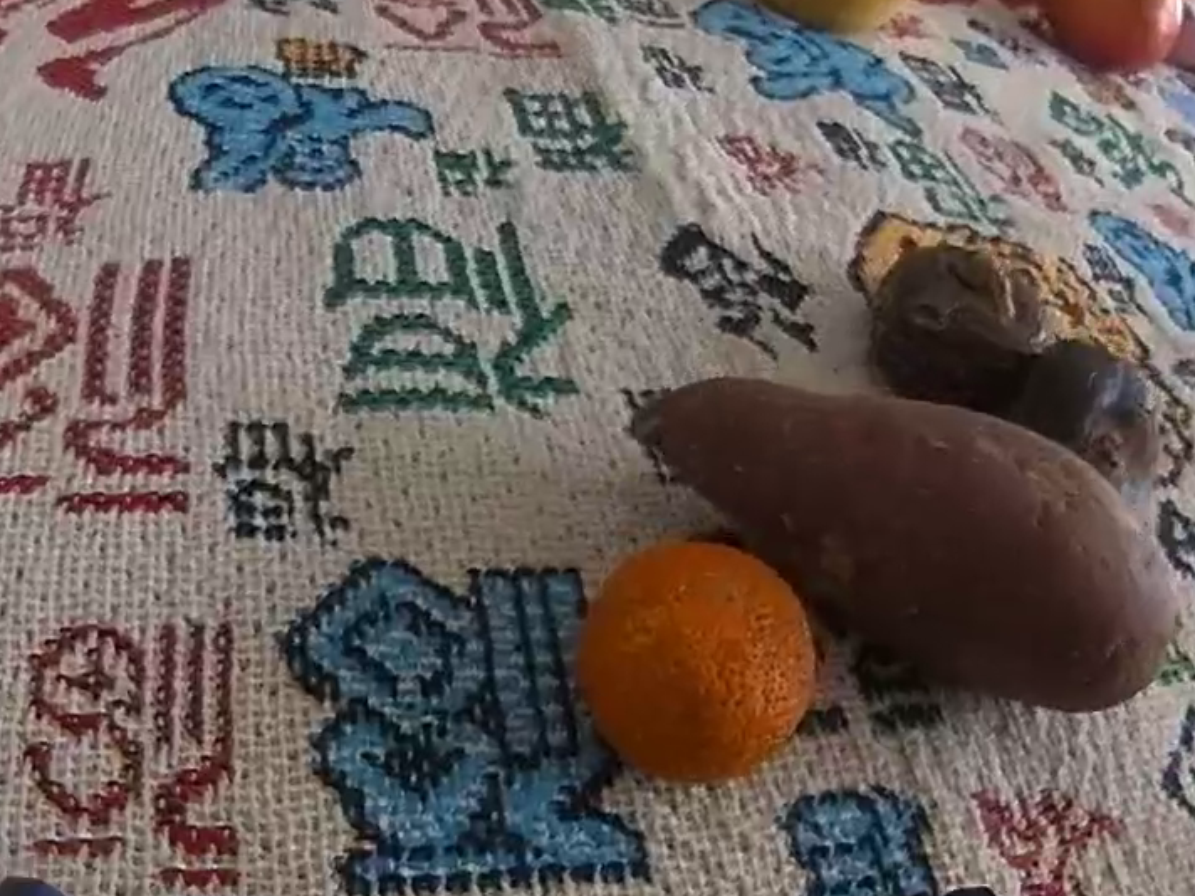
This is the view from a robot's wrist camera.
### Could you estimate how far the small orange seen at (694, 650) is from the camera? A rough figure will do.
About 13 centimeters

### How broad is the small orange seen at (694, 650)? A rough figure will do.
About 3 centimeters

### Which of the brown sweet potato seen at (955, 537) and the red apple seen at (1113, 7) is at the greater distance from the camera?
The red apple

